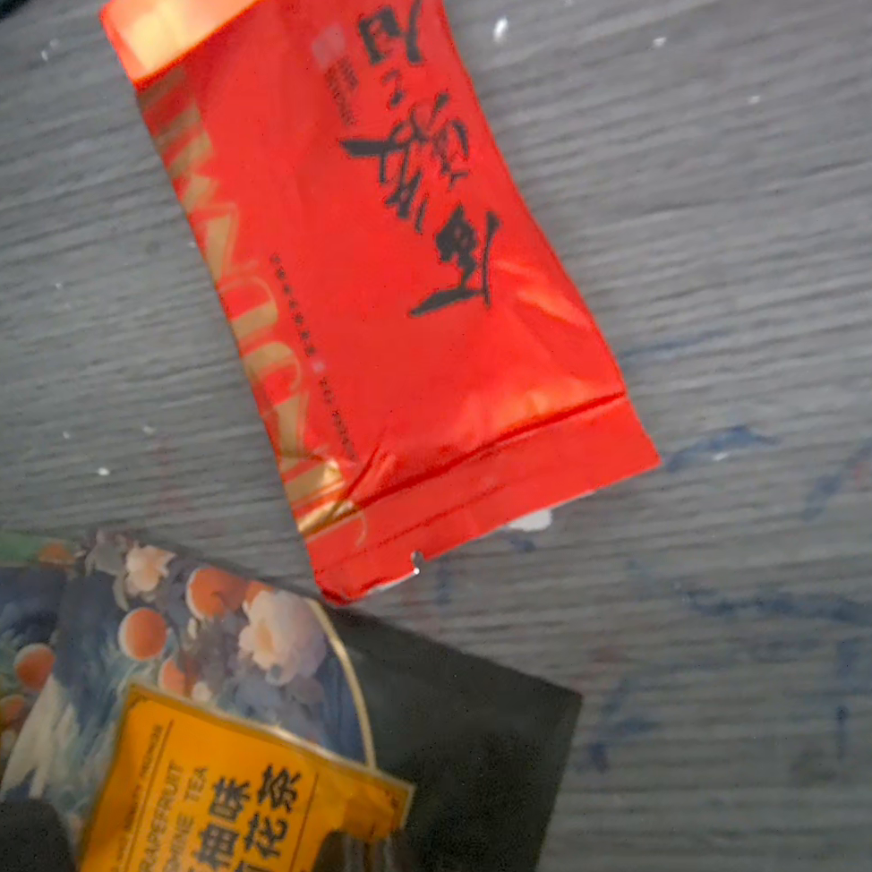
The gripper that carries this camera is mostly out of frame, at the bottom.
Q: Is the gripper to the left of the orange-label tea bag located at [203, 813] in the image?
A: No
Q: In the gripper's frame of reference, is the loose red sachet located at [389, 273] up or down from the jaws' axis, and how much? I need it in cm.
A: Up: 7.8 centimeters
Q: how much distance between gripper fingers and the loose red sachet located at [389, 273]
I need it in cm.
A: 8.4 centimeters
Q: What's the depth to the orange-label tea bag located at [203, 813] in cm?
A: 9.3 centimeters
